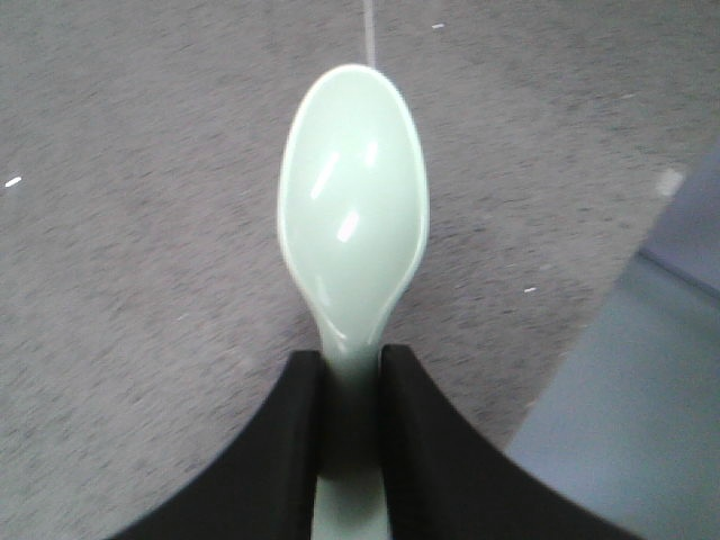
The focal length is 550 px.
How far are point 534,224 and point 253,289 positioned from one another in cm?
20.1

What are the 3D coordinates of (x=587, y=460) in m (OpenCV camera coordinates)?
(0.461, 0.414, 1.073)

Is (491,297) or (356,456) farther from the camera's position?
(491,297)

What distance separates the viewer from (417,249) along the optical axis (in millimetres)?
118

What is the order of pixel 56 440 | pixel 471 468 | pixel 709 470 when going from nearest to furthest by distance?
pixel 471 468
pixel 56 440
pixel 709 470

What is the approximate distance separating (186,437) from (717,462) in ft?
3.62

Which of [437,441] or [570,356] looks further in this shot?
[570,356]

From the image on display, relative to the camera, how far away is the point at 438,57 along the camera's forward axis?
461 mm

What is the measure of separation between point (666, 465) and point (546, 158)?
3.032ft

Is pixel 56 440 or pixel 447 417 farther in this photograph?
pixel 56 440

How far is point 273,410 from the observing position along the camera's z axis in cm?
9.1

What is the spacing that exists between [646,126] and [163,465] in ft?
1.34

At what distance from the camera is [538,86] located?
44.2 cm

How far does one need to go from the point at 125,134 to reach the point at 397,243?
394mm

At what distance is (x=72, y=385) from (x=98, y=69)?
274 millimetres

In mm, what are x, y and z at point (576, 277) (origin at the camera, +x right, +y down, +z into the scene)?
(154, 22, 374)

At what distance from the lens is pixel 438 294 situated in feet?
1.23

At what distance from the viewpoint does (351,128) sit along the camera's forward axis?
11.6 centimetres

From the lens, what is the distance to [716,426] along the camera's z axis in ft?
3.54

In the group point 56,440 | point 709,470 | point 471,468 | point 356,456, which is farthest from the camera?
point 709,470

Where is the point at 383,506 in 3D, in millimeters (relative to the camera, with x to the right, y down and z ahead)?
(7, 53, 114)

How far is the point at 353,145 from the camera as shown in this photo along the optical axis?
0.12 m

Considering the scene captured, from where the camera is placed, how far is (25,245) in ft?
1.35
